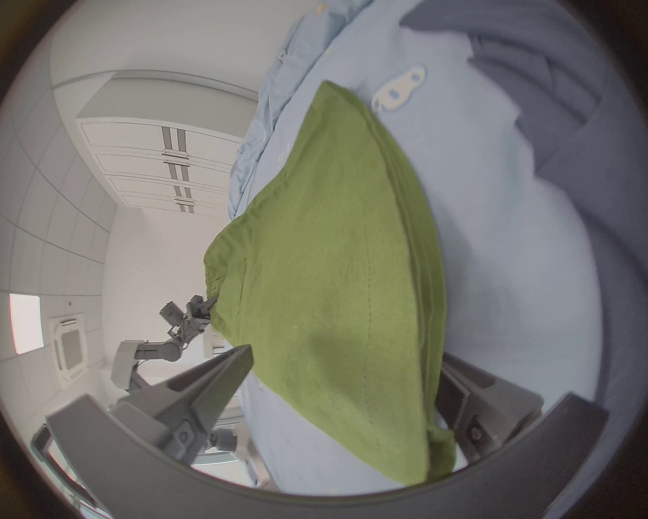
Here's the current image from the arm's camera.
1. From where this photo was taken, how far away is the spot at (172, 242)?
2.356 meters.
2. distance camera the spot at (235, 177)
0.754 meters.
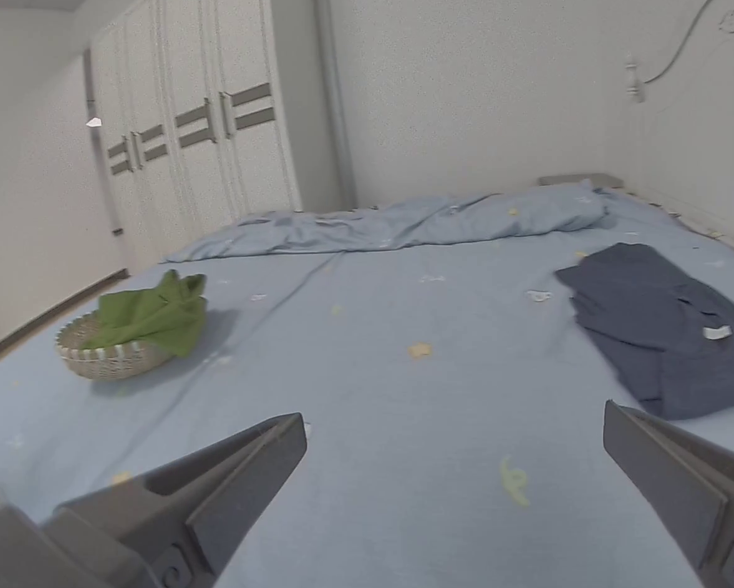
3. From where this photo was taken, how far away is the spot at (322, 216)?
1.201 meters.
4. distance camera the spot at (246, 123)
1.489 meters.
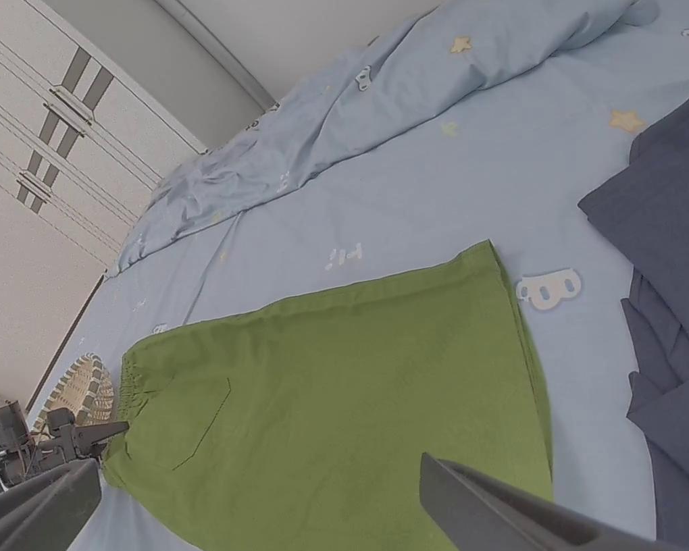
5. From where this photo was taken, how far away is the spot at (313, 37)?
1.357 meters.
6. distance camera the spot at (11, 379)
2.138 meters.
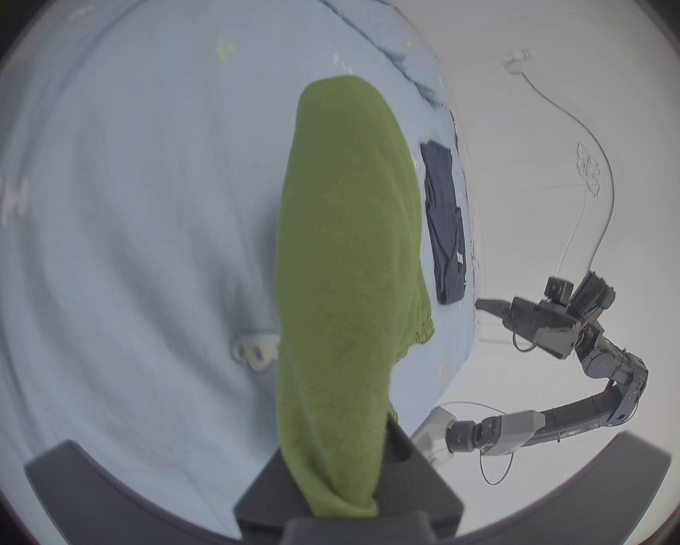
7. From where this photo was taken, how far away is the spot at (451, 294)?
0.449 meters.
8. distance camera the spot at (247, 134)
0.149 meters.
